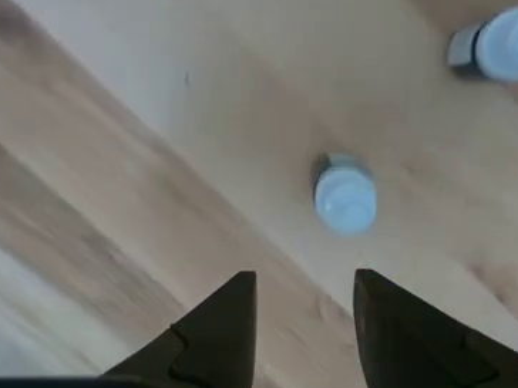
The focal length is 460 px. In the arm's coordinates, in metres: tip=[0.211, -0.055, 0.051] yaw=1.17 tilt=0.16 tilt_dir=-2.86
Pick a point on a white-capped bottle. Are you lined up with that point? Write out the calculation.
White-capped bottle: pixel (345, 196)
Spot straight below the gripper: (312, 229)
Gap right in the image ≈ 0.009 m
Gap up in the image ≈ 0.019 m
Image right, in the arm's axes = (cos(yaw), sin(yaw)) = (cos(1.17), sin(1.17)) = (0.390, 0.921)
Image up, in the arm's axes = (-sin(yaw), cos(yaw)) = (-0.921, 0.390)
Move = gap right · image right + gap up · image up = 0.009 · (0.390, 0.921) + 0.019 · (-0.921, 0.390) = (-0.014, 0.016) m
Target = tip + move = (0.211, -0.055) + (-0.014, 0.016) = (0.197, -0.039) m
Distance to move = √((-0.014)² + 0.016²) = 0.021 m
Lined up (within 0.02 m)? 0.021 ≥ 0.02, so no
